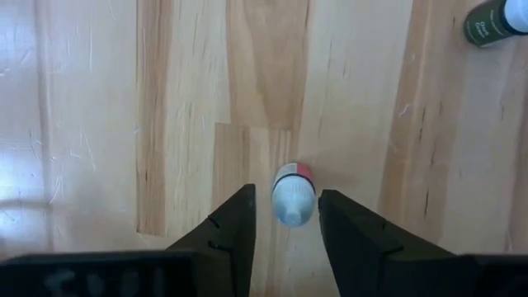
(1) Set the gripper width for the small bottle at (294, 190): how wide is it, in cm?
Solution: 1.7 centimetres or so.
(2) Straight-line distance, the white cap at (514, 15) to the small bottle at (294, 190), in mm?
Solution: I'd say 102 millimetres.
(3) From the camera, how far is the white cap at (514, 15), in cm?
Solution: 9.5 centimetres or so.
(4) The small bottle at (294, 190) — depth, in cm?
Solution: That's 10.7 centimetres.
